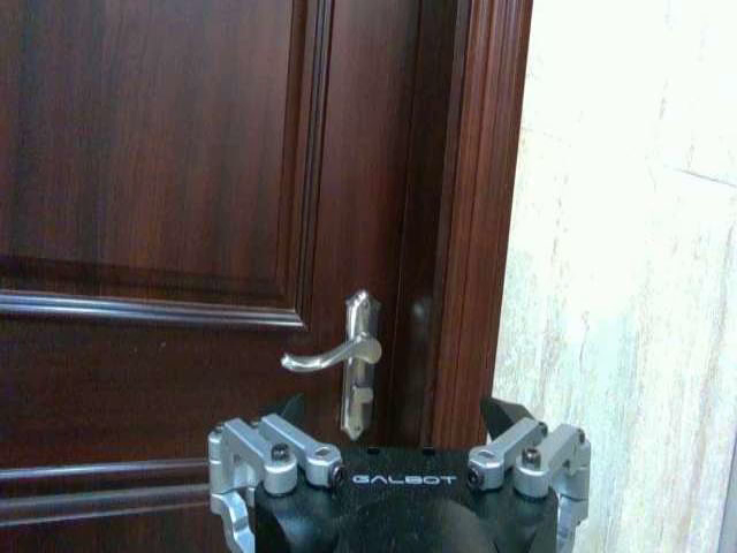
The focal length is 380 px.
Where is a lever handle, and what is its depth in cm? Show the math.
Position in the image: (364, 348)
Edges: (281, 360), (380, 346)
Span in pixels = sqrt((380 - 281)^2 + (360 - 346)^2) = 100 px
True span: about 11.7 cm
Distance = focal length * true span / span in pixels = 380 * 11.7 / 100 = 44.5 cm
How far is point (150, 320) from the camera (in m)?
0.41
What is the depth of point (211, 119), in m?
0.41
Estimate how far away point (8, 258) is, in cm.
36.6
